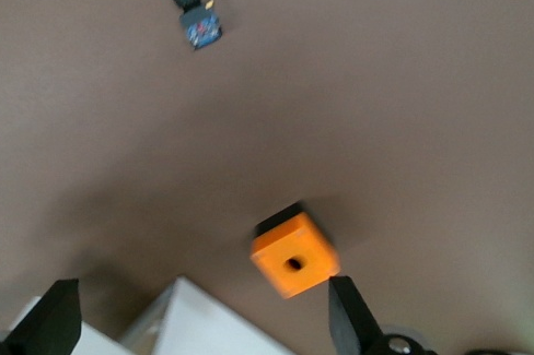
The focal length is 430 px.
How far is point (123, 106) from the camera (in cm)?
52.2
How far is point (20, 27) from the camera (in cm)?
49.9
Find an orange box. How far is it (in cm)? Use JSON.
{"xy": [297, 258], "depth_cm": 51.6}
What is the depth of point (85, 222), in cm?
59.3
